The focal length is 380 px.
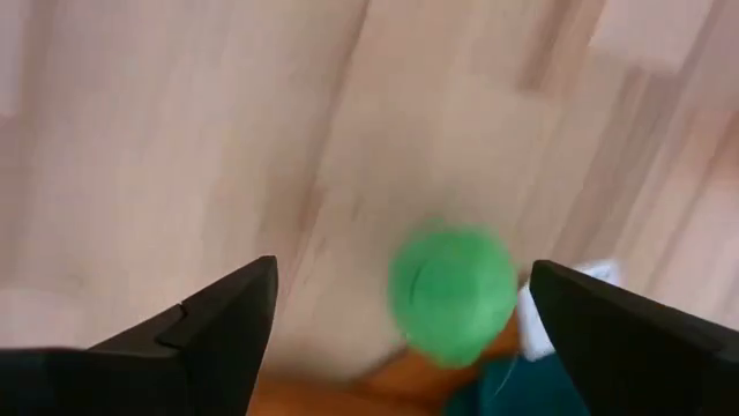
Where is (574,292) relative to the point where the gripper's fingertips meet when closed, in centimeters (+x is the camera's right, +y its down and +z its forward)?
(3.9, 0.1, -2.0)

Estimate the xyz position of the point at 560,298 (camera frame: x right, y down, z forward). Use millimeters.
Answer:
(49, 22, 94)

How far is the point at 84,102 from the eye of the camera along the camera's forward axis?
16.5 cm

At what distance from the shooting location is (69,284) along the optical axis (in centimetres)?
17.9

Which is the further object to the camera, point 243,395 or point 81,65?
point 81,65

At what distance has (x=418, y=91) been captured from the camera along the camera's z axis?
0.531ft

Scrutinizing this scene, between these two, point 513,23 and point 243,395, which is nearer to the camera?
point 243,395

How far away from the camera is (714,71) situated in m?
0.16

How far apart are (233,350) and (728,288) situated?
0.717 ft

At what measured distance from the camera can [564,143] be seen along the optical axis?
164mm

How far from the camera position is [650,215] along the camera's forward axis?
0.551 ft

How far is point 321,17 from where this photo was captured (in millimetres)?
158

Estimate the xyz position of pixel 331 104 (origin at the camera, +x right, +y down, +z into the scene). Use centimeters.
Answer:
(-1.5, -4.6, 16.4)

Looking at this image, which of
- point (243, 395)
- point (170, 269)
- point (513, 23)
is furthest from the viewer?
point (170, 269)

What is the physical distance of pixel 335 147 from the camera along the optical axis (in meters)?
0.17

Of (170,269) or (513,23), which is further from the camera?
(170,269)

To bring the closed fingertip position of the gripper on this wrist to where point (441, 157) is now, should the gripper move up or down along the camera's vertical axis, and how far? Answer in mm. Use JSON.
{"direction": "up", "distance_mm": 42}

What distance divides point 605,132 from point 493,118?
0.05 meters

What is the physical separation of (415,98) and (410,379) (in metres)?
0.13

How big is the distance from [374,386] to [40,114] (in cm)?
19.9

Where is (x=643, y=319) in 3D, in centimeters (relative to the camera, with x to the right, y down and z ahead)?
(5.3, 2.1, 7.1)

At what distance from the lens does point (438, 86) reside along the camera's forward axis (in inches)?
6.35

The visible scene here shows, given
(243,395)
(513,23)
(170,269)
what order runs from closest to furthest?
(243,395) → (513,23) → (170,269)

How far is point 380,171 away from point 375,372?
9.8 cm

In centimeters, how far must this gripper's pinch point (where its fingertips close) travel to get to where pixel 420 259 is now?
6.1

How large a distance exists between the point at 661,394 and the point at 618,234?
0.12m

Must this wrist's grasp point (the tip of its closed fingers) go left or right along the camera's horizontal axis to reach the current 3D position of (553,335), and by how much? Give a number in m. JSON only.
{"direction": "right", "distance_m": 0.039}
